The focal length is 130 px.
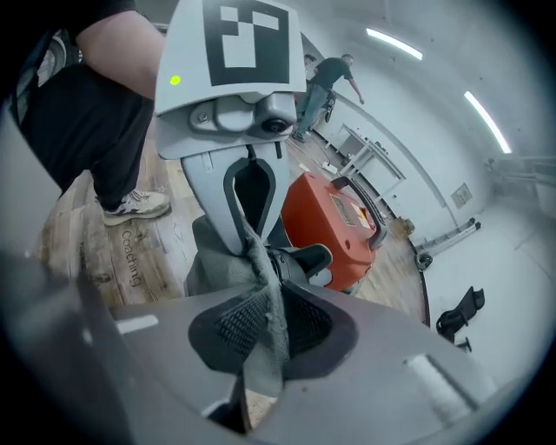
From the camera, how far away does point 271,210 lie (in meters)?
0.135

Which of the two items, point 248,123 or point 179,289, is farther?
point 179,289

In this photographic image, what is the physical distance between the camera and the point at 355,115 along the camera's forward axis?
3.002 metres

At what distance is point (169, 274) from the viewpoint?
34.6 centimetres

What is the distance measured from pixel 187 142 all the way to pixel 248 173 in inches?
2.82

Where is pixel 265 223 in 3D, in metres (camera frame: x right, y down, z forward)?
(-0.012, 0.006, 0.135)

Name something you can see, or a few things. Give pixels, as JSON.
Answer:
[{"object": "inlet", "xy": [300, 260]}]

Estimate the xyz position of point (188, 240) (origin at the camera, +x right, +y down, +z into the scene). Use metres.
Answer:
(-0.338, 0.086, 0.440)

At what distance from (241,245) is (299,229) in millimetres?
101

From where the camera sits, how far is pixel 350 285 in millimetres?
182

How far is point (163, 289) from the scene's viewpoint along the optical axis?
31.0cm

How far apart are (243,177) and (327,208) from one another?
12.2 cm

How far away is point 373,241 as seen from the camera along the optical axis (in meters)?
0.182

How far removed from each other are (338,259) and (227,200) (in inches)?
5.81

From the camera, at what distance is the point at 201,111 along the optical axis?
59 millimetres

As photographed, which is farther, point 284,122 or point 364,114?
point 364,114

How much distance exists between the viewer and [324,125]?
3589 millimetres

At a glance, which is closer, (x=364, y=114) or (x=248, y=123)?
(x=248, y=123)
